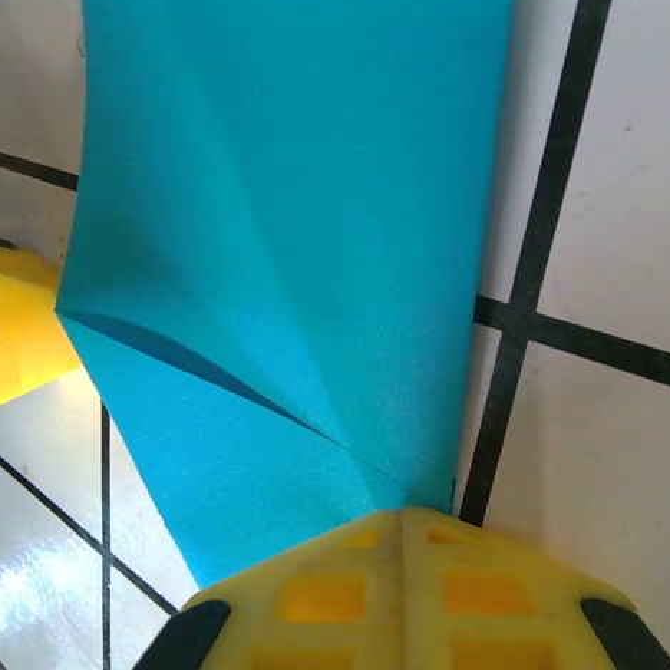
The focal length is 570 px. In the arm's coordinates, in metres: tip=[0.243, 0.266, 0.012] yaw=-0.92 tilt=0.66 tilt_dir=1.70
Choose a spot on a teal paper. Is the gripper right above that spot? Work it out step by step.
Teal paper: pixel (266, 300)
Where the gripper would land: (408, 534)
Offset right in the image ≈ -0.027 m
Offset up in the image ≈ 0.038 m
Image right, in the arm's axes = (cos(yaw), sin(yaw)) = (cos(-0.92), sin(-0.92)) = (0.606, -0.796)
Image up, in the arm's axes = (-sin(yaw), cos(yaw)) = (0.796, 0.606)
Move = offset right * image right + offset up * image up = -0.027 * (0.606, -0.796) + 0.038 * (0.796, 0.606) = (0.014, 0.045) m
Goal = tip + move = (0.243, 0.266) + (0.014, 0.045) = (0.257, 0.311) m
Distance to move = sqrt(0.014^2 + 0.045^2) = 0.047 m
Lined up (within 0.02 m)? 0.047 >= 0.02, so no
